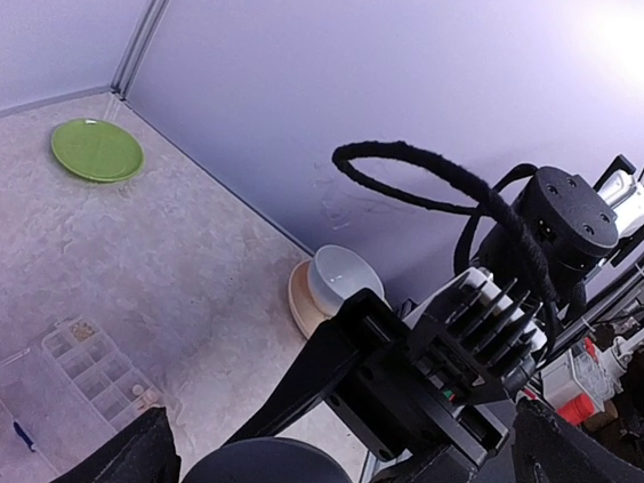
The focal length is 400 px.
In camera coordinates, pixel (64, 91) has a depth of 0.607 m.
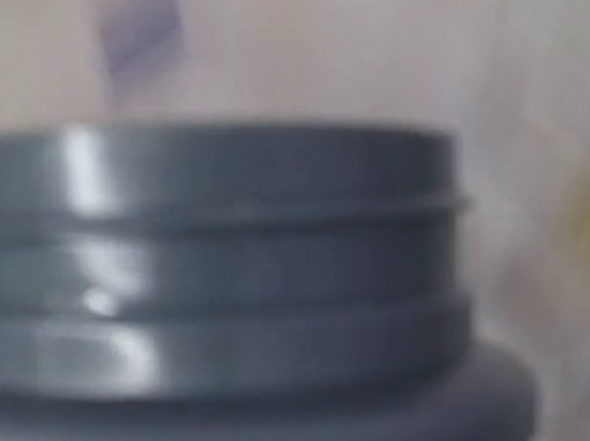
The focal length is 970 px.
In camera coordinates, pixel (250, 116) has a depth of 0.261 m.
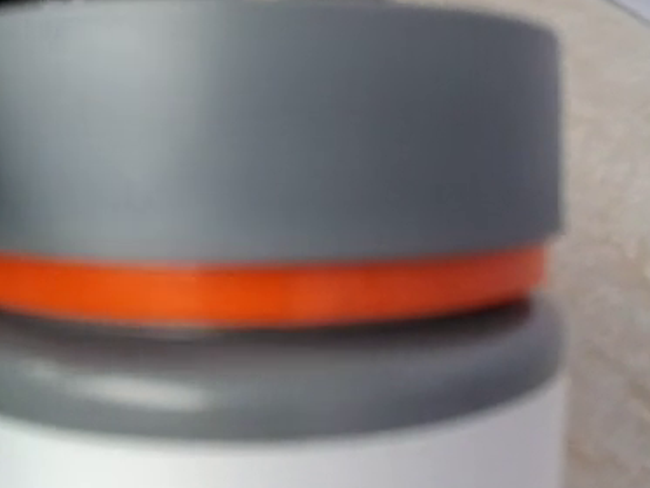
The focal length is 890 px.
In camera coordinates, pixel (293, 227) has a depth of 0.047 m.
